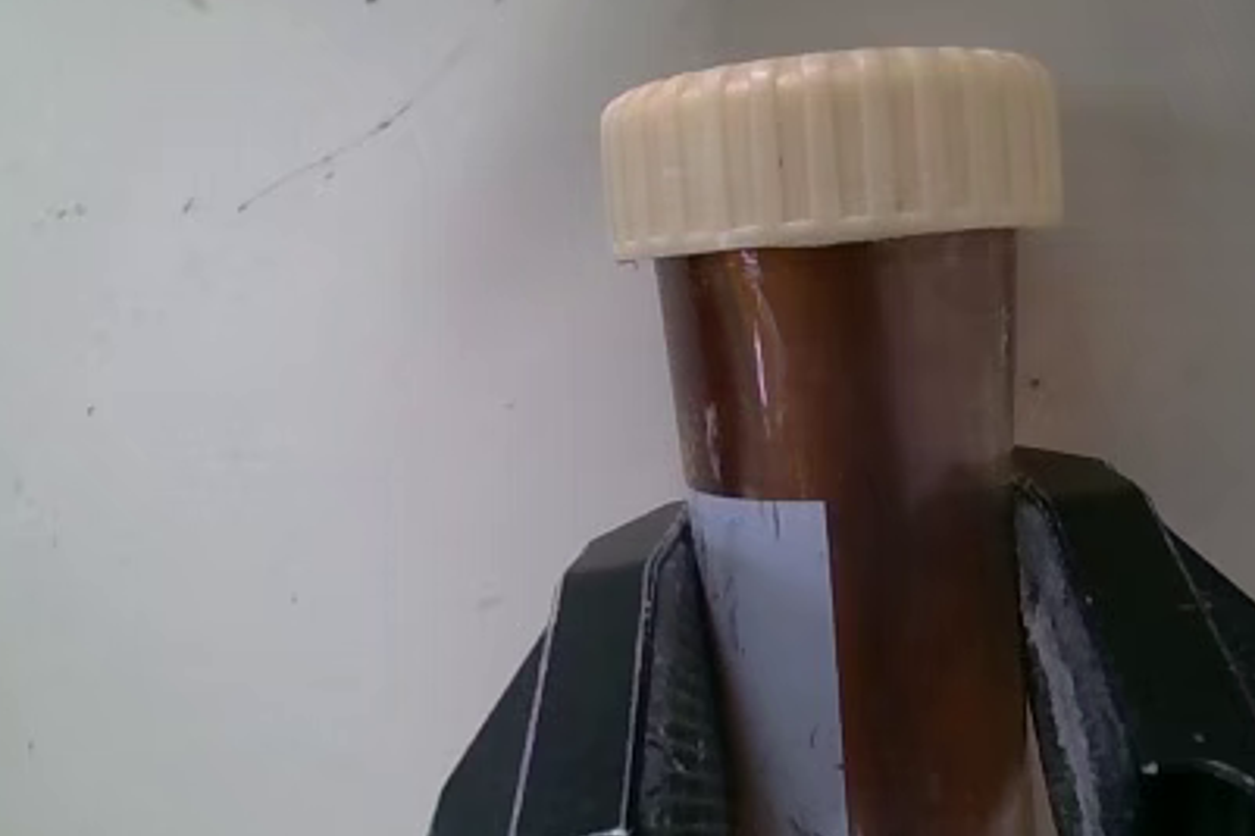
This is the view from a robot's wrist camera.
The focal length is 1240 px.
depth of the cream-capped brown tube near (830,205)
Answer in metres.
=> 0.078 metres
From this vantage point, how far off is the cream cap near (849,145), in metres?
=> 0.078 metres
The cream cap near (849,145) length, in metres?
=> 0.032 metres
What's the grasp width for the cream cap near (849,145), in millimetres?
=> 12 millimetres
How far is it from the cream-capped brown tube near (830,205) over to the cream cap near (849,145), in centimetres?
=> 0.4 centimetres
